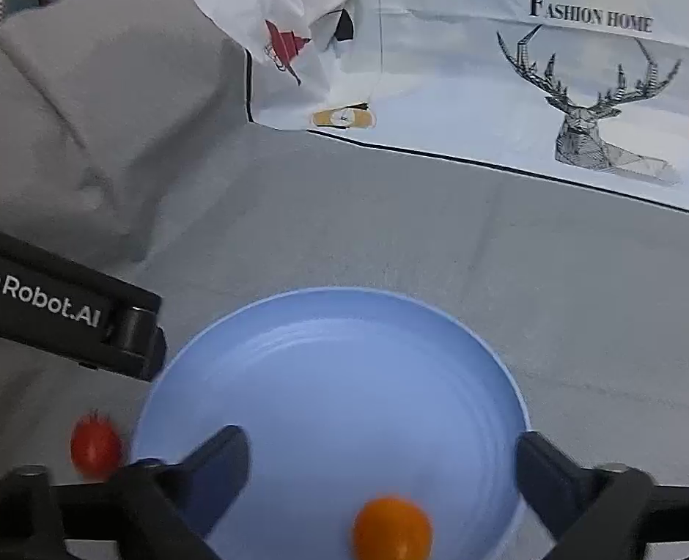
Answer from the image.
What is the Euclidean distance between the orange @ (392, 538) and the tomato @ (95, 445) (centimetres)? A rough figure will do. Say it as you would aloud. fifteen centimetres
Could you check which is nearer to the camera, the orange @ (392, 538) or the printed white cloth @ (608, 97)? the orange
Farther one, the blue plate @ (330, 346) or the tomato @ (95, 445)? the blue plate
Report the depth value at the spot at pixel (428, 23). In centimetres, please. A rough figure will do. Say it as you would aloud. fifty-three centimetres
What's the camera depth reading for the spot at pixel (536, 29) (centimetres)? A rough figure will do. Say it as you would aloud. forty-nine centimetres
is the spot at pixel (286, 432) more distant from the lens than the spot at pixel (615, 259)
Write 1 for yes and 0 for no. 0
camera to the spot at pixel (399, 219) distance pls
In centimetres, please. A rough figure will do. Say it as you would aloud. forty-one centimetres
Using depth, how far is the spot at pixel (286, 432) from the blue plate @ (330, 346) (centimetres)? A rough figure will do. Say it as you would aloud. six centimetres
